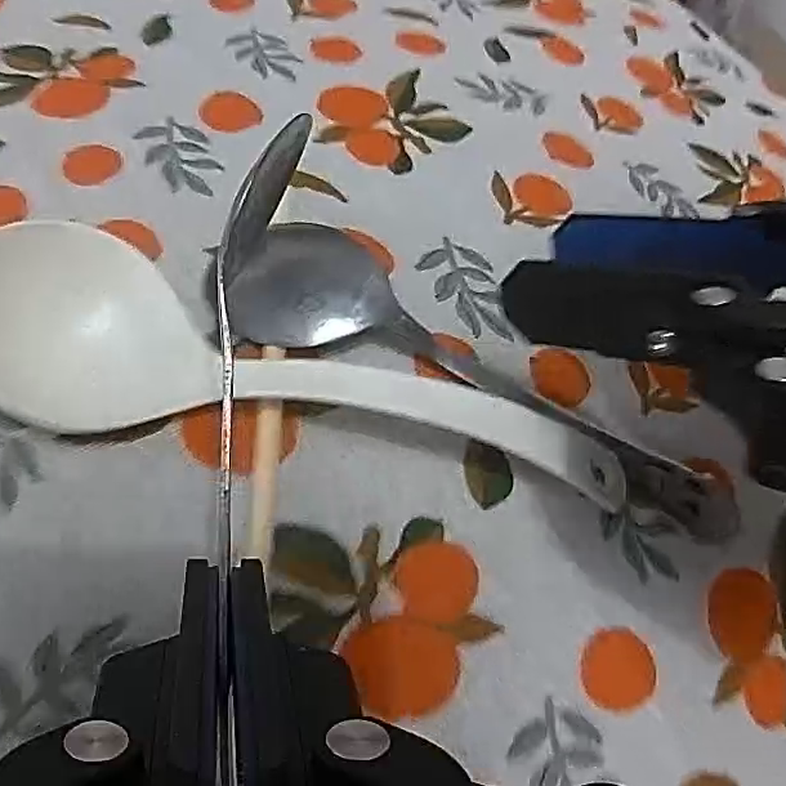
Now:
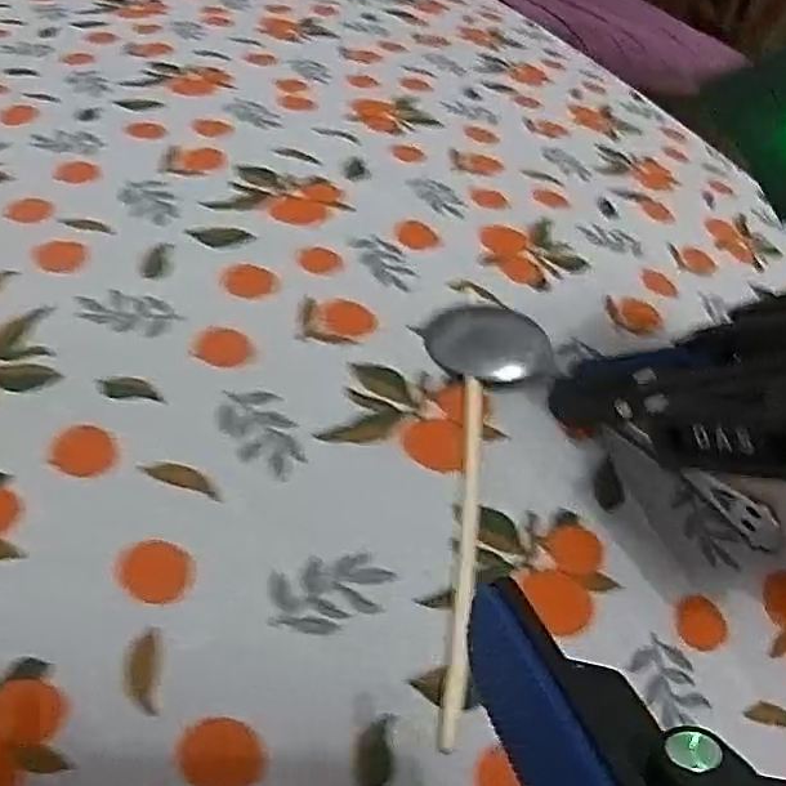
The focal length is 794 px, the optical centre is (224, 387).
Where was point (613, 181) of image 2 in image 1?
[507, 15]
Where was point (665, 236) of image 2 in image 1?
[575, 84]
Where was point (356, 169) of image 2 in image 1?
[158, 30]
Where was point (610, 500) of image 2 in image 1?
[490, 494]
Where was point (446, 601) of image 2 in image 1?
hidden
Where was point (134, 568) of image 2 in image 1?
out of view
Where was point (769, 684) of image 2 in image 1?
[711, 746]
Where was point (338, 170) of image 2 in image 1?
[134, 35]
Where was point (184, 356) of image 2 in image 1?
out of view
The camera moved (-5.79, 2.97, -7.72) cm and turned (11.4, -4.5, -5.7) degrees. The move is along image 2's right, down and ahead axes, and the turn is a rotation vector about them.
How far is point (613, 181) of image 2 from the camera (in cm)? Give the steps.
Same point in image 1: (507, 15)
Lens distortion: too large to triangulate
Estimated depth ≈ 41.4 cm
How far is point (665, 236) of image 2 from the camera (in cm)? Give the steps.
Same point in image 1: (575, 84)
Lens distortion: too large to triangulate
Estimated depth ≈ 37.6 cm
